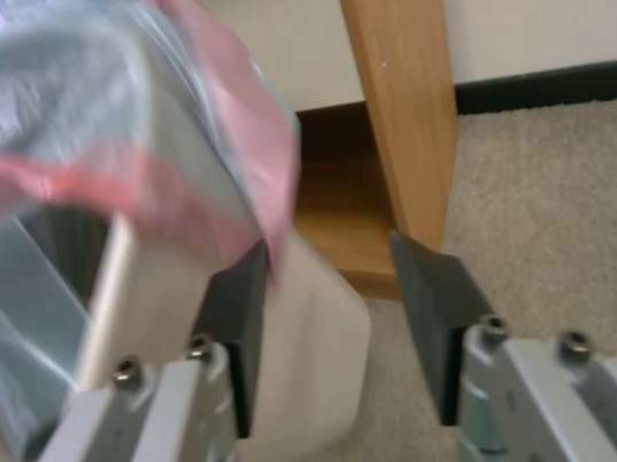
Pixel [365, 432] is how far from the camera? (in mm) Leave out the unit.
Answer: 508
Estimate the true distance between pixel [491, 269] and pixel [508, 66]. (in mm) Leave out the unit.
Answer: 306
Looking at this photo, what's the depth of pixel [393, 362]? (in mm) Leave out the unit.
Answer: 541
